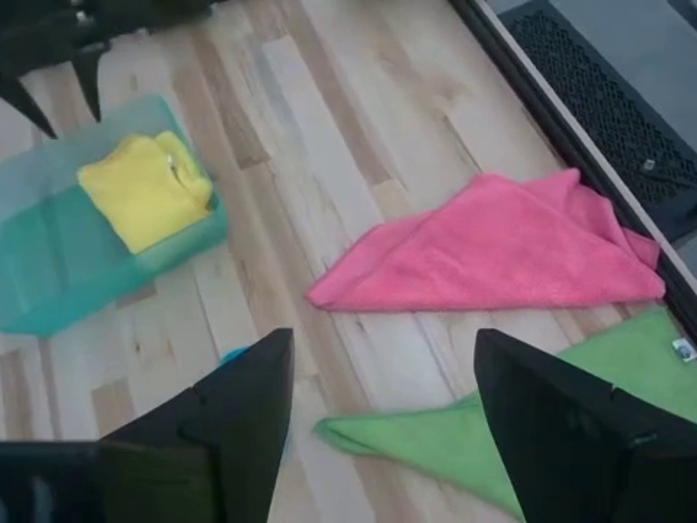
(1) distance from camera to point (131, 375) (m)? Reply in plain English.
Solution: 0.476 m or so.
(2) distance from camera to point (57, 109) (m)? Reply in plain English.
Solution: 0.613 m or so.
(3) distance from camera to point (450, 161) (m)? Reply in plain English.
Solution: 0.564 m or so.
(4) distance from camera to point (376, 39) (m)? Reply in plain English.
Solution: 0.644 m or so.
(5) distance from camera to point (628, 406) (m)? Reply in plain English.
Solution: 0.069 m or so.
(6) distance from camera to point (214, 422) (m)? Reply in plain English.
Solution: 0.063 m or so.
